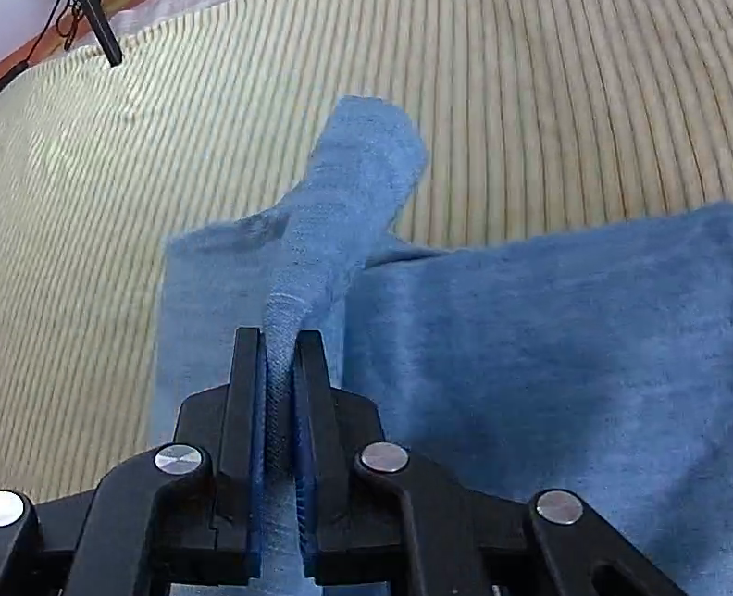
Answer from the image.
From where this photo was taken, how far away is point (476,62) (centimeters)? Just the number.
29.4
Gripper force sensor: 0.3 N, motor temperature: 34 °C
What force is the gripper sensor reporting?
0.3 N
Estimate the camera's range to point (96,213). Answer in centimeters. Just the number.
38.4
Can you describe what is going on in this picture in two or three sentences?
A black two-jawed gripper is pinching a fold of blue, denim-like fabric. The rest of the fabric lies spread out on a pale yellow striped sheet. A dark rod-like object and a thin cable are partly visible in the top left corner.
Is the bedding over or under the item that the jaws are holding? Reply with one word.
Under
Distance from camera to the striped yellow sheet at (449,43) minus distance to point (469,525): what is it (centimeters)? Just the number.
23.6
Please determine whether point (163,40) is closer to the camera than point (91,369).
no
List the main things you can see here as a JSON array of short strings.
["black gripper jaws", "blue denim-like fabric", "pale yellow striped sheet", "dark rod-like object", "thin dark cable"]
